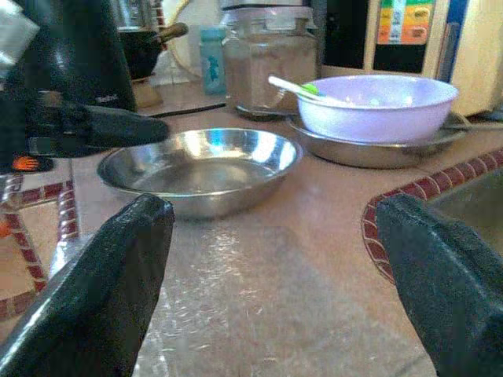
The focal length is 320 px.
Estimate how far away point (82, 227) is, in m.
0.233
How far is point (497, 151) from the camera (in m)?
0.328
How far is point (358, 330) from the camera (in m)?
0.140
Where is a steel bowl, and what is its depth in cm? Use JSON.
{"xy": [200, 165], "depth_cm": 31.7}
